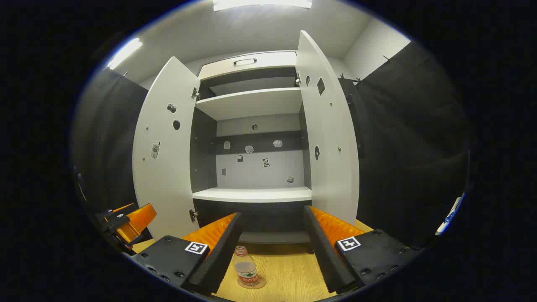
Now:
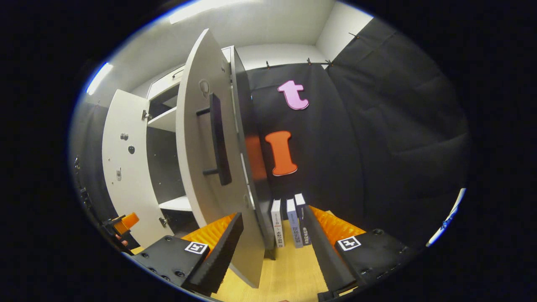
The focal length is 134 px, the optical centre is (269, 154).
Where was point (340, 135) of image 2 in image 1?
[363, 147]
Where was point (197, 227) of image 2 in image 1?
hidden
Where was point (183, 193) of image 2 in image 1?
[215, 185]
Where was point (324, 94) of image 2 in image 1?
[354, 109]
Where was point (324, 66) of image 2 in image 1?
[355, 83]
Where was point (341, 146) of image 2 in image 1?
[364, 156]
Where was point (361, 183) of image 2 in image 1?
[376, 190]
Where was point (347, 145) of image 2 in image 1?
[368, 156]
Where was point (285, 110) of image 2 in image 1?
hidden
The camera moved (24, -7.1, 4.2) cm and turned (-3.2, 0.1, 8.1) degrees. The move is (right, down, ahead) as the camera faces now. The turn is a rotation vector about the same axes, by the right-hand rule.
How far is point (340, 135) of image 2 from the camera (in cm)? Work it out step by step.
Match in image 1: (363, 147)
Lens distortion: too large to triangulate
Depth ≈ 81.7 cm
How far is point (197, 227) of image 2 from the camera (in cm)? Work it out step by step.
Match in image 1: hidden, so can't triangulate
Depth ≈ 55.6 cm
